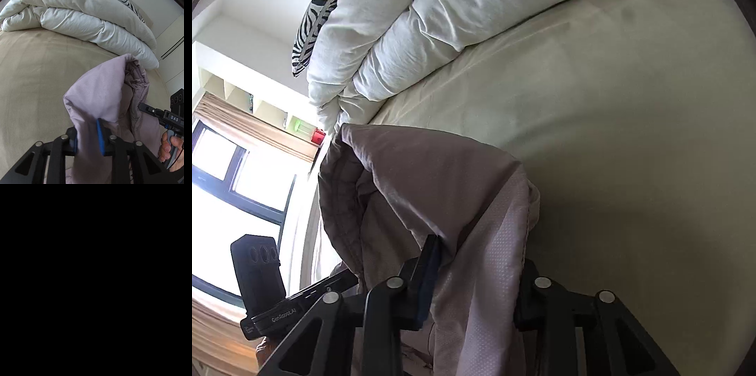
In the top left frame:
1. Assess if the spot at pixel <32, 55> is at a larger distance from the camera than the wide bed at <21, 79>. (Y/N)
Y
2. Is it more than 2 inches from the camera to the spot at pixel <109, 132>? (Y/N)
Y
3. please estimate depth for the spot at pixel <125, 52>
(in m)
0.384
